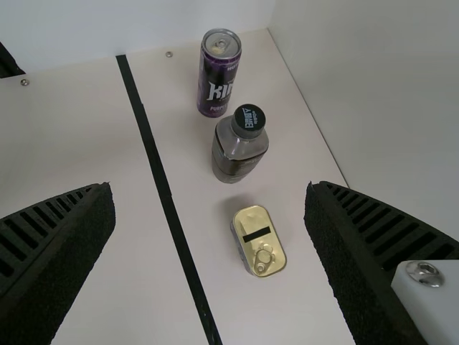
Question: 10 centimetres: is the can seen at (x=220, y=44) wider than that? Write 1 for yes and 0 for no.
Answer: 0

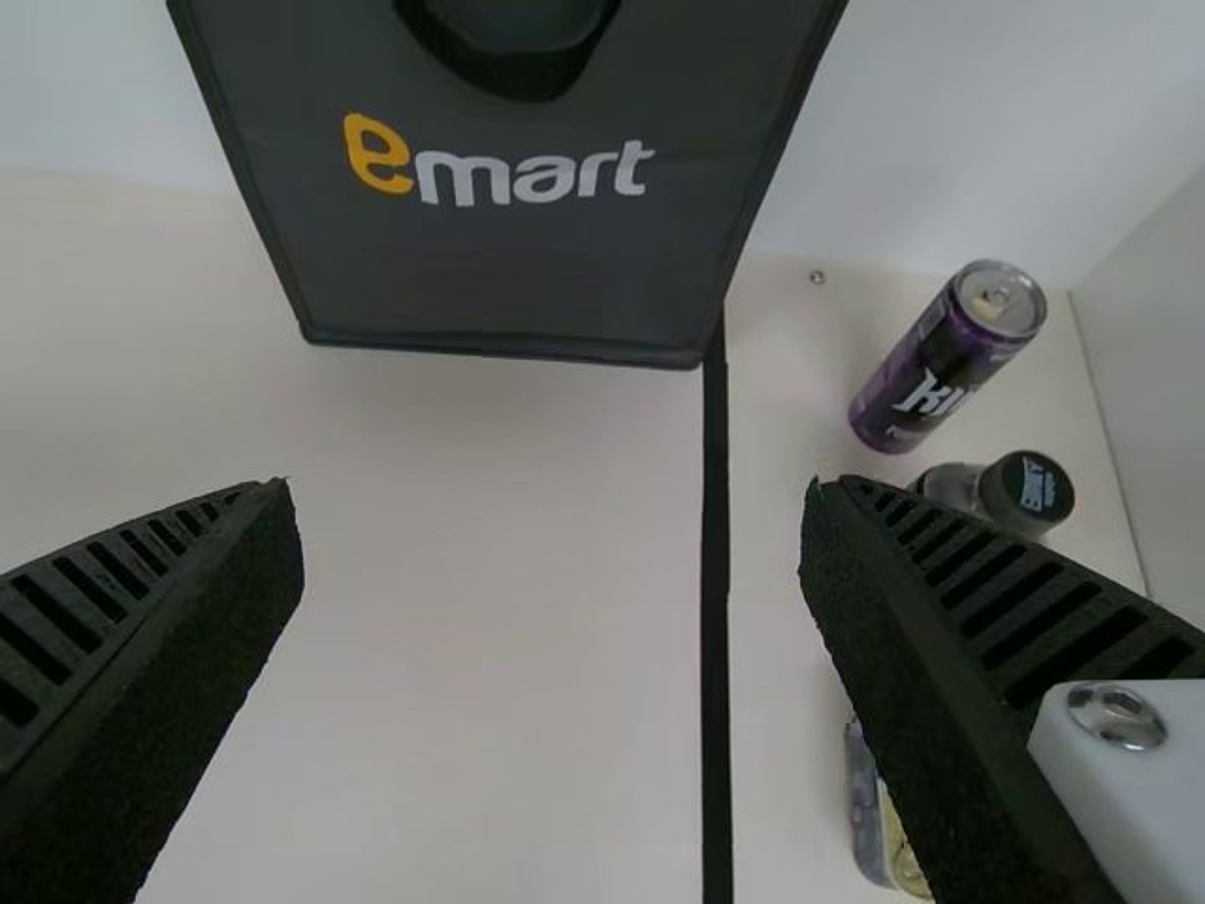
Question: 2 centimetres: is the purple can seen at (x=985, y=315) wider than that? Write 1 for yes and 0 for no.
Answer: 1

